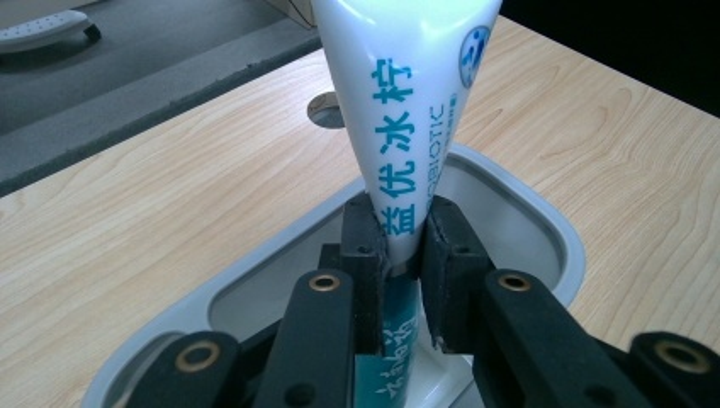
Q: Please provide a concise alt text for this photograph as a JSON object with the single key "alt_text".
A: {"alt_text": "A black gripper holds a white and teal tube above a grey tray on a wooden surface."}
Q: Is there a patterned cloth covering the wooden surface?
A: No, there is not.
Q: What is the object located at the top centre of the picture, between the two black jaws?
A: It is a tube with printed lettering on its side.
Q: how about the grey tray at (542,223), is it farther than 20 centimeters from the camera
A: no
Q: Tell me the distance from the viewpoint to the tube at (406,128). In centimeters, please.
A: 7.0 centimeters
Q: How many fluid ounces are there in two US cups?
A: Two US cups are equal to 16 US fluid ounces.
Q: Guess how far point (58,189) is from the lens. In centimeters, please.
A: 27.3 centimeters
